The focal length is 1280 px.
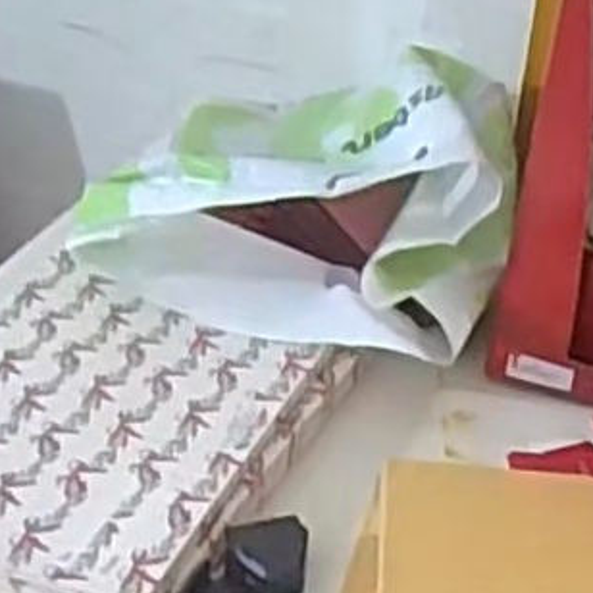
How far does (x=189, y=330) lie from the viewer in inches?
27.53

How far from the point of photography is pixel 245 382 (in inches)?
25.89

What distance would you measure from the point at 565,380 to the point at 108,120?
0.48 metres

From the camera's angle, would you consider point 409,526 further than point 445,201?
No

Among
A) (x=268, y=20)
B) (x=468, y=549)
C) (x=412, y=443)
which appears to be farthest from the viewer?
(x=268, y=20)

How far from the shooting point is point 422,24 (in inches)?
34.99

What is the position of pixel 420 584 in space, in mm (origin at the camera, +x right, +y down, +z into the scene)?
(56, 129, 563)

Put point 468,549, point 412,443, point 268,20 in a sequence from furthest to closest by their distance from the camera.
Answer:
point 268,20
point 412,443
point 468,549

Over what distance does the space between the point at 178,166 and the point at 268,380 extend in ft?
0.50

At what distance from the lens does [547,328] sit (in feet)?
2.21

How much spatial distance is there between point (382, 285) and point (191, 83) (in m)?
0.37

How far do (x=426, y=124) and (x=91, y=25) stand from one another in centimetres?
38.1

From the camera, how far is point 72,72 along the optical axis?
1.03 metres

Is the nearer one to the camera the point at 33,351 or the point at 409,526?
the point at 409,526

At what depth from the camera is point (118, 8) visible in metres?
0.99

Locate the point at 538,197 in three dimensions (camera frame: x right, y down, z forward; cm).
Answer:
(12.3, -5.0, 65.3)

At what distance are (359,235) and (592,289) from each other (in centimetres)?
12.9

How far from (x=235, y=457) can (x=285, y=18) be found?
432 millimetres

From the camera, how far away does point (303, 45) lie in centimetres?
93.9

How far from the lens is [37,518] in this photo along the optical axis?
0.56 m

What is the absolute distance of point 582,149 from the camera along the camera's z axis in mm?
630

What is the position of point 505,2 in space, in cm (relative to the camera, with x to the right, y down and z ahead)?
(13.9, -19.3, 86.5)

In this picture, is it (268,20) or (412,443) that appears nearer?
(412,443)
